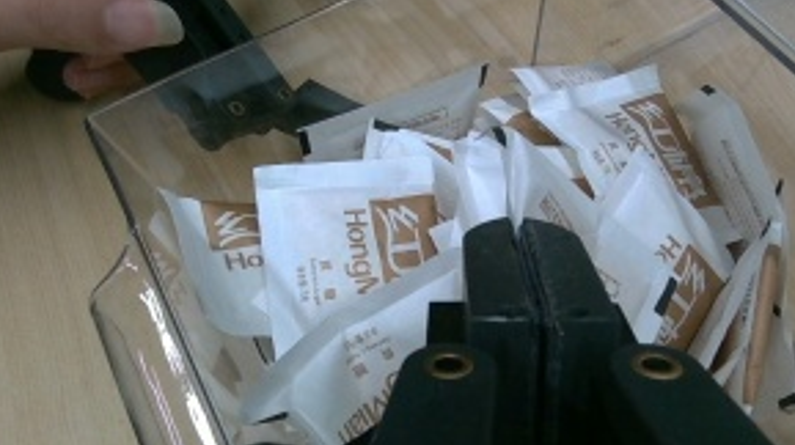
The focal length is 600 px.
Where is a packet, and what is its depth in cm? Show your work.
Position in the image: (345, 210)
Endpoints: (265, 261), (432, 247)
Apparent size = sqrt((432 - 265)^2 + (261 - 247)^2) = 168 px
Physical size: about 4.4 cm
Distance from the camera = focal length * physical size / apparent size = 600 * 4.4 / 168 = 15.7 cm
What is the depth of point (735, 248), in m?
0.18
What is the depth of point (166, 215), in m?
0.16
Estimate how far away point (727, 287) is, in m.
0.16
